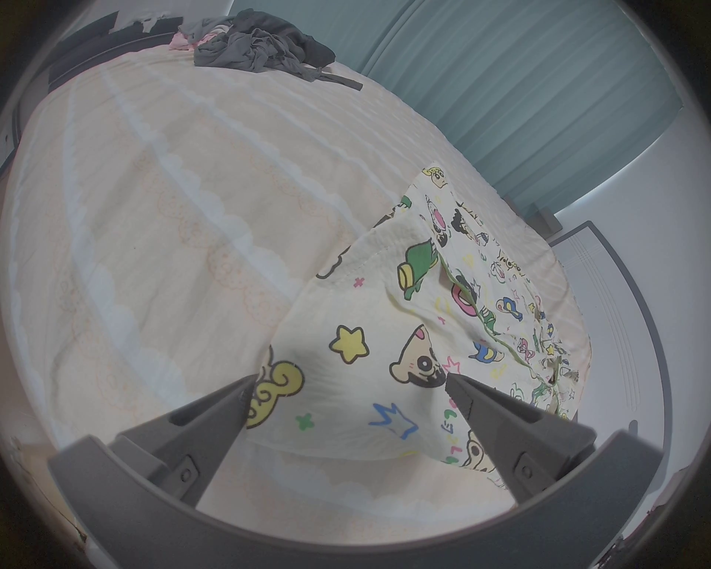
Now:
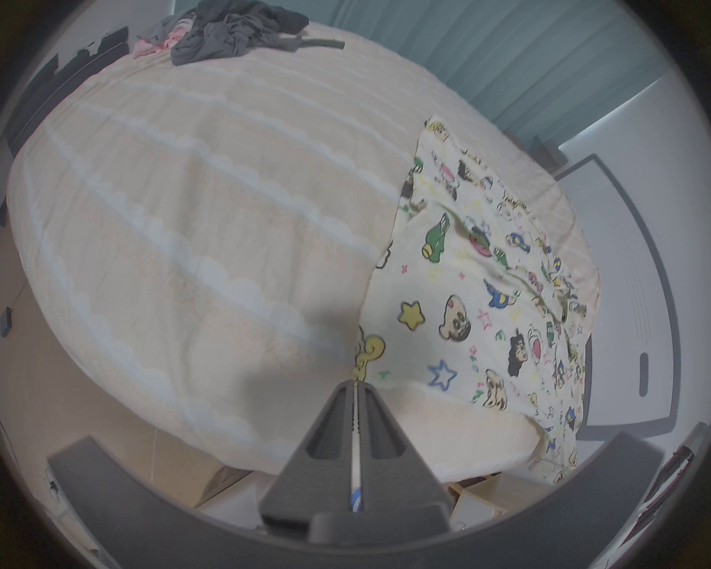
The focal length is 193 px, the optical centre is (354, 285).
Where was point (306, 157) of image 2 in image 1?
[265, 174]
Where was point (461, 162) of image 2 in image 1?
[457, 212]
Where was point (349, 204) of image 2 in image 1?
[298, 236]
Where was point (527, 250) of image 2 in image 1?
[519, 318]
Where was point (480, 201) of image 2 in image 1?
[473, 257]
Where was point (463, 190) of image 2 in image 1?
[455, 242]
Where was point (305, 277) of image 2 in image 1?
[198, 324]
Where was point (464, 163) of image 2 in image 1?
[460, 213]
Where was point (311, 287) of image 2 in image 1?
[203, 341]
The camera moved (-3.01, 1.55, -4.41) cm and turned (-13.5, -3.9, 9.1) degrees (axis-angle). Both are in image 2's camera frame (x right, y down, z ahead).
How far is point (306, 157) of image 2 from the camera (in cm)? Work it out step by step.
In image 1: (265, 174)
Lens distortion: too large to triangulate
Depth ≈ 15.2 cm
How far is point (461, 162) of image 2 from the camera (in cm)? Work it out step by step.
In image 1: (457, 212)
Lens distortion: too large to triangulate
Depth ≈ 25.3 cm
